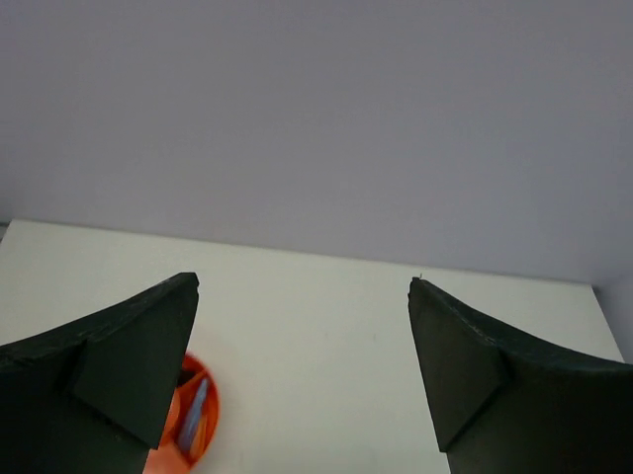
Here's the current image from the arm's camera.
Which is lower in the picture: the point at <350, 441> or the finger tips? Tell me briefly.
In the picture, the point at <350, 441> appears lower than the finger tips.
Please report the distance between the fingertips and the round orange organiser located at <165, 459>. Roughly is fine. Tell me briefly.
The distance from the fingertips to the round orange organiser located at <165, 459> is 36 centimeters.
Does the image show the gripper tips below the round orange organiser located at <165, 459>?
No.
